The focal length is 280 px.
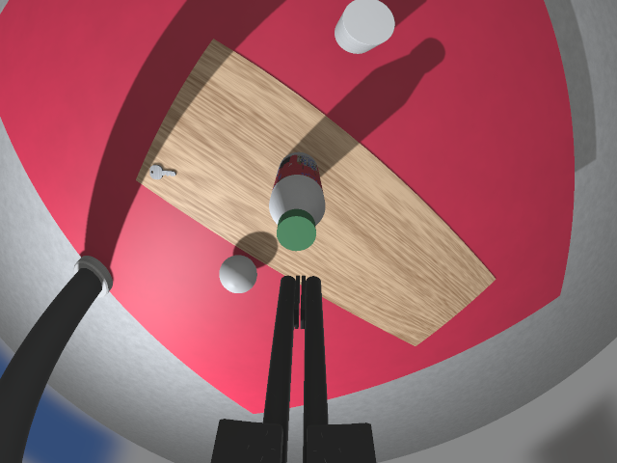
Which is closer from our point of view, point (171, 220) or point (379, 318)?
point (171, 220)

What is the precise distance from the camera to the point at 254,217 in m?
0.38

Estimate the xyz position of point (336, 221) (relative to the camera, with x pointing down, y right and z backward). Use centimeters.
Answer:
(-1.4, 4.0, -38.9)

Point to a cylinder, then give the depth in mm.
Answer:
[363,26], 211 mm

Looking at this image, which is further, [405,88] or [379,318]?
[379,318]

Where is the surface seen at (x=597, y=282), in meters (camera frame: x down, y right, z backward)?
(0.443, 2.527, -1.434)

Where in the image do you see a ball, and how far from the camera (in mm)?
(238,274), 368 mm

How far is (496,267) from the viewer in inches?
17.59

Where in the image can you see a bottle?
(297, 202)

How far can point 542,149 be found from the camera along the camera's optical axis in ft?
1.09

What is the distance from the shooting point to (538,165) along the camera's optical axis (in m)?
0.35

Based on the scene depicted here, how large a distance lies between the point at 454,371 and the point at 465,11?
2.25 meters

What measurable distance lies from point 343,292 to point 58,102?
1.897 ft

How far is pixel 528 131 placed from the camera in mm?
321

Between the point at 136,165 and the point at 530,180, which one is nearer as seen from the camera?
the point at 136,165

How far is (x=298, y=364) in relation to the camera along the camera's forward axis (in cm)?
55.7

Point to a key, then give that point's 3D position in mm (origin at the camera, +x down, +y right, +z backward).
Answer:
(159, 172), at (-83, -208, -341)

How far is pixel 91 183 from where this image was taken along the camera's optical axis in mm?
346

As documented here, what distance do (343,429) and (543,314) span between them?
2.40 m

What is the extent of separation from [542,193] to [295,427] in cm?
263.1

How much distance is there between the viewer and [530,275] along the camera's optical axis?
0.47 m
